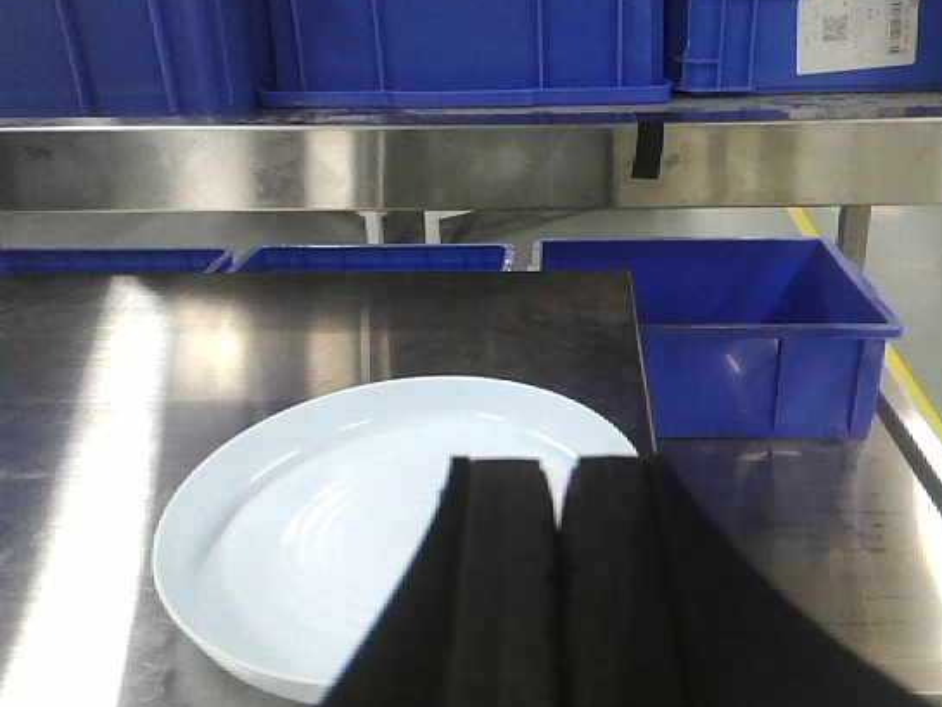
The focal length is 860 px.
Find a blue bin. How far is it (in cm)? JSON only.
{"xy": [408, 0], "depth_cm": 72.3}
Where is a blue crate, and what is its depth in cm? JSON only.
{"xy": [766, 331], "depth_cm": 114.1}
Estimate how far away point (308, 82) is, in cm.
74.6
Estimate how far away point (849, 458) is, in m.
1.16
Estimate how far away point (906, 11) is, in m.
0.73
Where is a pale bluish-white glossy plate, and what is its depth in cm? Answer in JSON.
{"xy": [286, 541], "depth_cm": 34.2}
